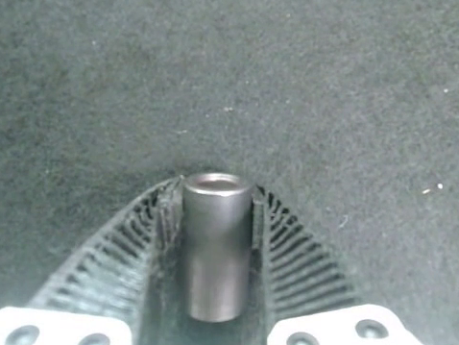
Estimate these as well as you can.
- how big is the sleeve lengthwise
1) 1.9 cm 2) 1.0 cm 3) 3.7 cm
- 3
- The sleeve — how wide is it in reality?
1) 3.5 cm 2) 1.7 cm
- 2
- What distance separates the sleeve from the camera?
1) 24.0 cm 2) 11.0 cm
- 2
